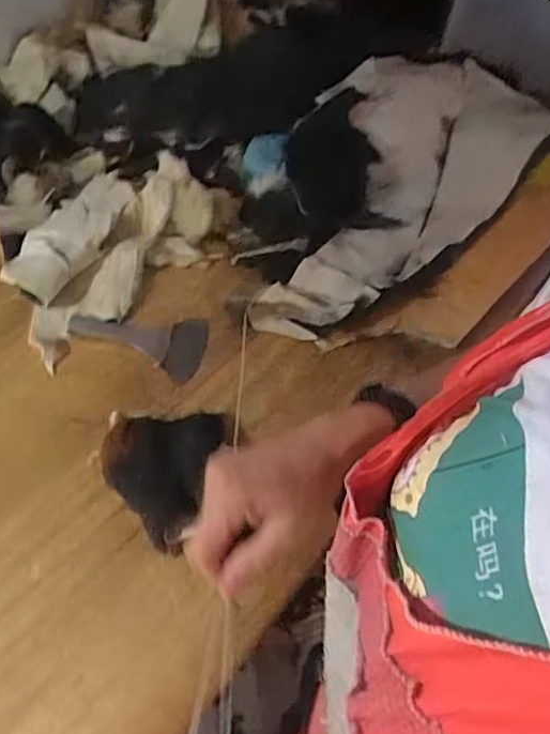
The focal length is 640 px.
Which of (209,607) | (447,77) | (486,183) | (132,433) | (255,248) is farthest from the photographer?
(447,77)

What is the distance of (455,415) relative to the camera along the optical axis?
34.8 cm

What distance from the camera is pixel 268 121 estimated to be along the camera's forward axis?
1119 millimetres

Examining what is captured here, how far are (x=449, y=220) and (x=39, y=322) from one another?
50.6 centimetres

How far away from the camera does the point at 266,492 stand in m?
0.41

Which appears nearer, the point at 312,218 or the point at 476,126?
the point at 312,218

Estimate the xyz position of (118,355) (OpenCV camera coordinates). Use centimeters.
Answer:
(-15.8, -1.1, 65.0)

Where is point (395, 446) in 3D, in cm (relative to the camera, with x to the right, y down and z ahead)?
(6.5, 4.3, 34.7)

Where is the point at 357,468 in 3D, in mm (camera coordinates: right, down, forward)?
(45, 55, 352)

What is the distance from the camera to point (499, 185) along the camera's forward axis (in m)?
0.86

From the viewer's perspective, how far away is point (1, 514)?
0.53m

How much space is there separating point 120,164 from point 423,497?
663mm

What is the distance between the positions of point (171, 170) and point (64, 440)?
0.33 meters

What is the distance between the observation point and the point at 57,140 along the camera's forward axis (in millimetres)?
817

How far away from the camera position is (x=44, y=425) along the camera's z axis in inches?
23.26

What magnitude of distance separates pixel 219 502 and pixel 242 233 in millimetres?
425

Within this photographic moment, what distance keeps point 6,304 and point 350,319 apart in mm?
366

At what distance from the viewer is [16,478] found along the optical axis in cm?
55.3

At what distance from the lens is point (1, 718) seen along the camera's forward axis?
43.4 cm

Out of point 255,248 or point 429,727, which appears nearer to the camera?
point 429,727

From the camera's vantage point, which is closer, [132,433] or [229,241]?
[132,433]

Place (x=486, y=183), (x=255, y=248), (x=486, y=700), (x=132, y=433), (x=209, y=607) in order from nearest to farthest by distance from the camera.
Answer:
(x=486, y=700)
(x=209, y=607)
(x=132, y=433)
(x=255, y=248)
(x=486, y=183)

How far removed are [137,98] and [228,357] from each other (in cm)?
44.1
